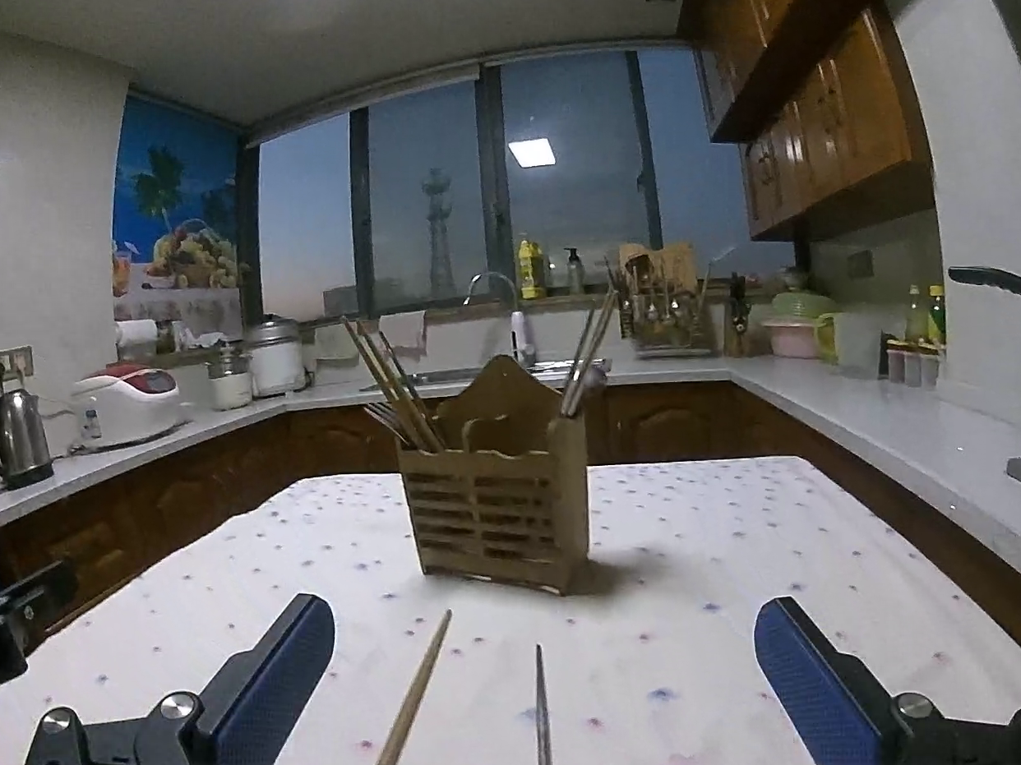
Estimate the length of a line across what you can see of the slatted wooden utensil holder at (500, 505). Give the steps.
Real span ≈ 18.8 cm
Edges: (490, 362), (496, 581)
Apparent span = sqrt((496 - 490)^2 + (581 - 362)^2) = 219 px
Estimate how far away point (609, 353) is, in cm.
186.2
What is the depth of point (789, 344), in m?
1.557
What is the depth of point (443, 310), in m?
1.962
